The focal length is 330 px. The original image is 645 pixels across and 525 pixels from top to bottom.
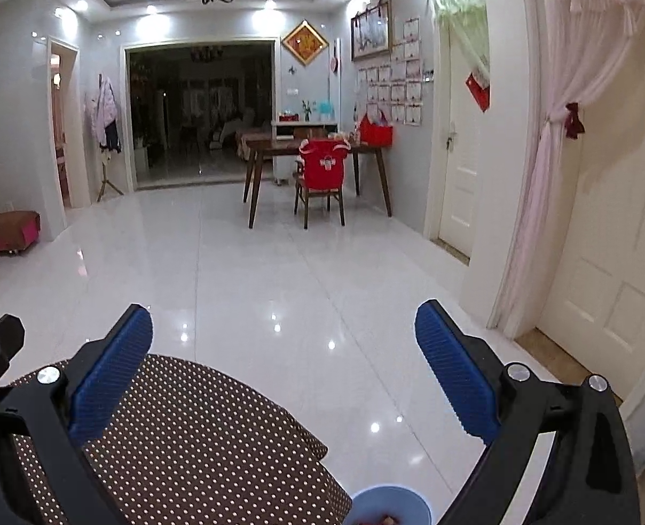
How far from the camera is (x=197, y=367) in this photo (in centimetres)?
47.9

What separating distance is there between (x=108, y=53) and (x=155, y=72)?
124.7 centimetres

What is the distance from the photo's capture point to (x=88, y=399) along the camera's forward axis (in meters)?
0.07

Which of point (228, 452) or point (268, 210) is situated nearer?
point (228, 452)

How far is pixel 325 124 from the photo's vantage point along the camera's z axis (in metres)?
4.18

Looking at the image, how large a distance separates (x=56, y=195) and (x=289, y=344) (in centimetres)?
277.1

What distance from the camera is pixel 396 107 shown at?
2818mm

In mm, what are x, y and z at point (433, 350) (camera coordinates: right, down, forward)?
(40, 32, 111)

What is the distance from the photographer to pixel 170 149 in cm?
494.3

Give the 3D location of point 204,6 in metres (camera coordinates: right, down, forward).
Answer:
(-1.401, -3.156, 3.005)

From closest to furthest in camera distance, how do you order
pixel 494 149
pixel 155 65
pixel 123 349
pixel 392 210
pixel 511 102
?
pixel 123 349
pixel 511 102
pixel 494 149
pixel 392 210
pixel 155 65

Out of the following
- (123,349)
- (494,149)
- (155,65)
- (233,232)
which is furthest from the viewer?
(155,65)

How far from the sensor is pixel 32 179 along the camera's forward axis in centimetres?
209.1

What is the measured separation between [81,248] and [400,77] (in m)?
3.26

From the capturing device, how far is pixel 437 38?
2.01 meters

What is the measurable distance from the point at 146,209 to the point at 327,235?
6.857ft

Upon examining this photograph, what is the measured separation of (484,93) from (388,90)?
1233 mm

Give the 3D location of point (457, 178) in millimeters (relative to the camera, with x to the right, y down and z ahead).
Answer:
(1086, -624, 2414)

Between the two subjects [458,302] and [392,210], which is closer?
[458,302]

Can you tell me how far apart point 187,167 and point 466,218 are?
426.6cm

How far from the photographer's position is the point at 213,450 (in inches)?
13.73

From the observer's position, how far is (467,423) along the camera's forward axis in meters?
0.09

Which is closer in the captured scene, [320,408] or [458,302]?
[320,408]
